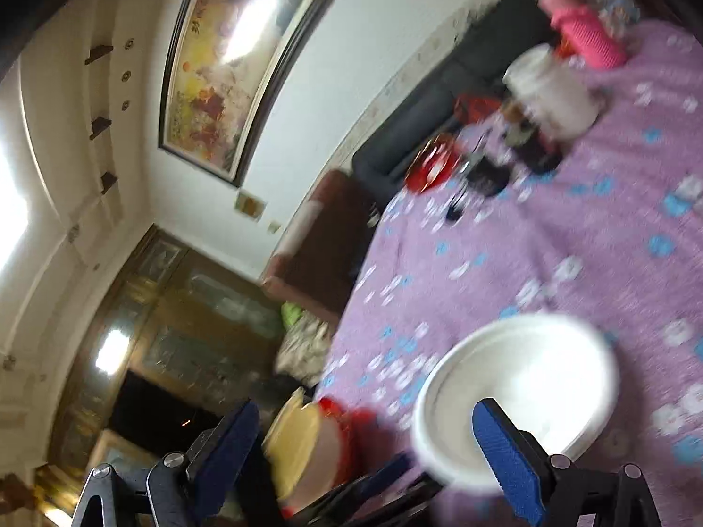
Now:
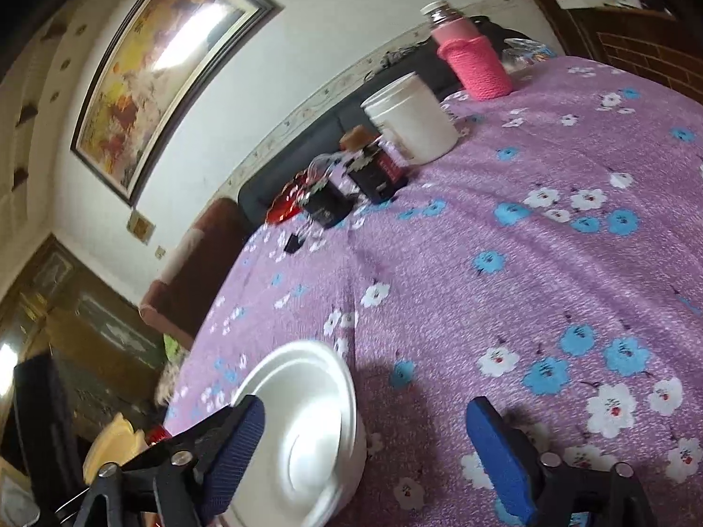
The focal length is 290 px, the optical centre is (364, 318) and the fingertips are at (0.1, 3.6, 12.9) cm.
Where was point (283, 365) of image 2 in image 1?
[504, 334]
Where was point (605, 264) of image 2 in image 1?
out of view
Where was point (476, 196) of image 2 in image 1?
[639, 179]
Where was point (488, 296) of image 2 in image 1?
[666, 275]
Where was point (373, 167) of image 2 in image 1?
[534, 142]
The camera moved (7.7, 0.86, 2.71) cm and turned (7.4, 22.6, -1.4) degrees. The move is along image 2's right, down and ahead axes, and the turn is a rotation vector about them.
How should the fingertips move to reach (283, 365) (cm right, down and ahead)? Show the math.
In image 1: (504, 334)
Lens distortion: too large to triangulate
Depth ≈ 18.9 cm
Right of the camera ≈ -5.4 cm
Down from the camera ≈ 3.2 cm
Offset = (right, down, depth) − fingertips = (-5.4, 3.2, 18.9) − (0.1, 3.6, 12.9) = (-5.5, -0.4, 6.0) cm
Is that point where the fingertips would close? no
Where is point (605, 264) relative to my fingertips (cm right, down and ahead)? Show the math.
In image 1: out of view, so can't triangulate
Depth ≈ 11.2 cm
Right of the camera ≈ 12.8 cm
Down from the camera ≈ -2.8 cm
Offset = (right, down, depth) − fingertips = (12.8, -2.8, 11.2) − (0.1, 3.6, 12.9) = (12.7, -6.4, -1.7) cm
Is that point where the fingertips would close? no
